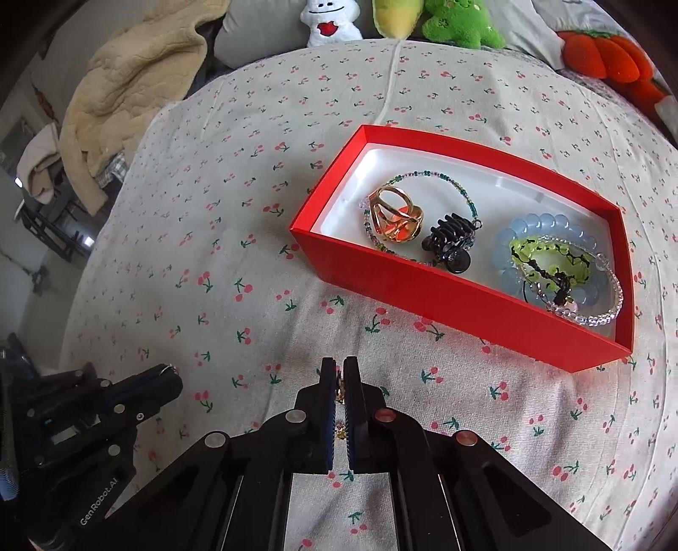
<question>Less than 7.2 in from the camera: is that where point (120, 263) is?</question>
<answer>no</answer>
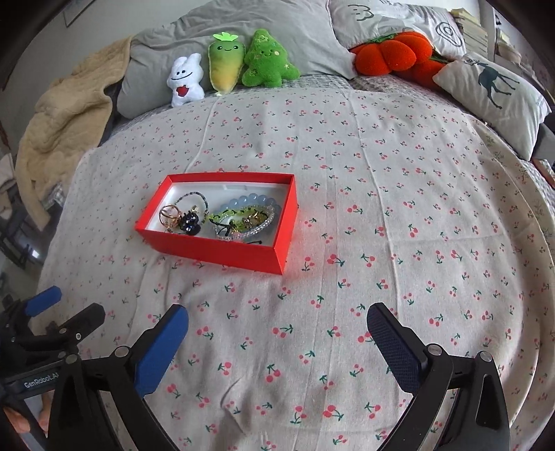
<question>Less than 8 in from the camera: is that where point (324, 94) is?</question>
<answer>no</answer>
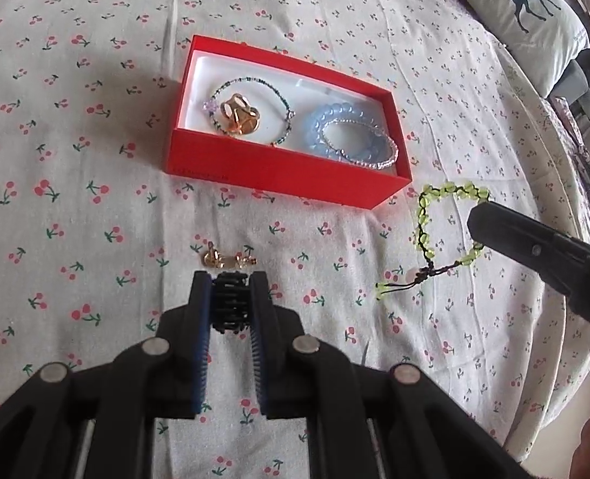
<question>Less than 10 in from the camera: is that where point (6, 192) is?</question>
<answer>yes</answer>
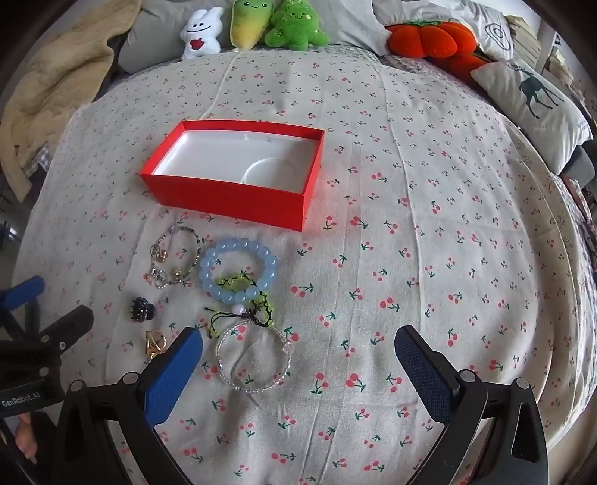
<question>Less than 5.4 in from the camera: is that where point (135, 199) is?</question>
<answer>no</answer>
